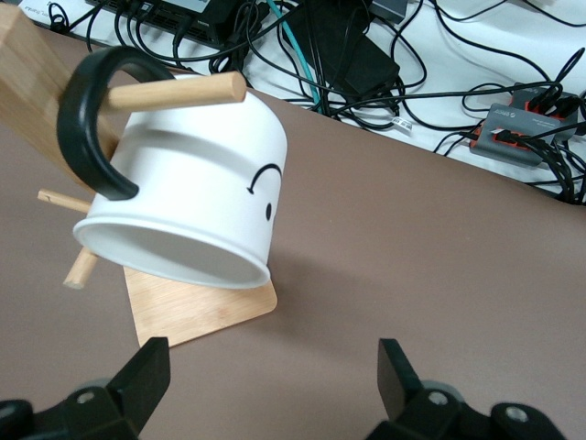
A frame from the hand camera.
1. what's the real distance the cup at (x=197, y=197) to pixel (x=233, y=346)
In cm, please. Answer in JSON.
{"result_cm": 29.7}
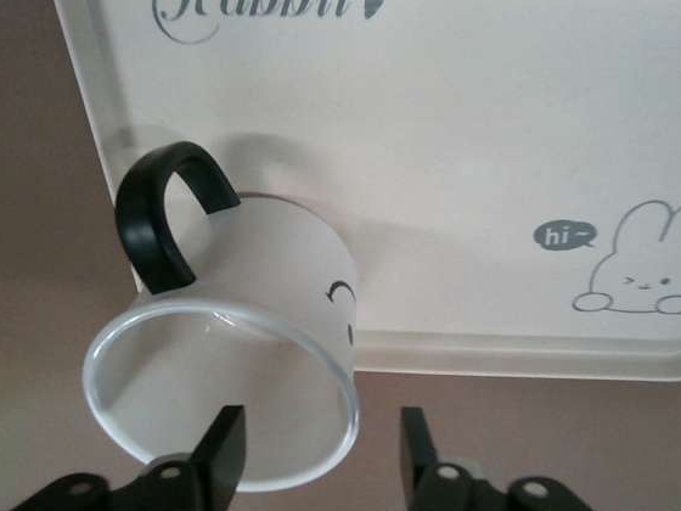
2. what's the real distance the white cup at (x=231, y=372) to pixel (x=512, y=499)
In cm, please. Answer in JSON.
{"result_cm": 14.2}
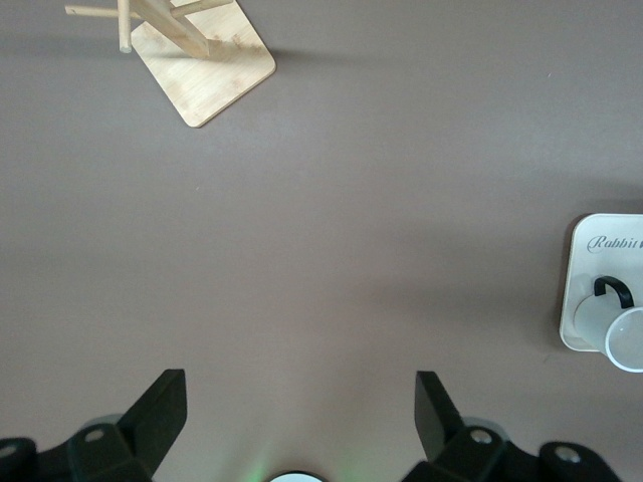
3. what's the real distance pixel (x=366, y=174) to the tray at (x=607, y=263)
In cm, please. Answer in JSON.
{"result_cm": 39.9}
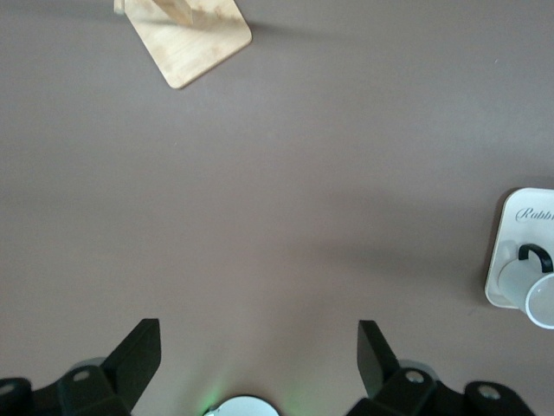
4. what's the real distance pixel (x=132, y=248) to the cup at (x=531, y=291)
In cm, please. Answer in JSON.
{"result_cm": 68.1}
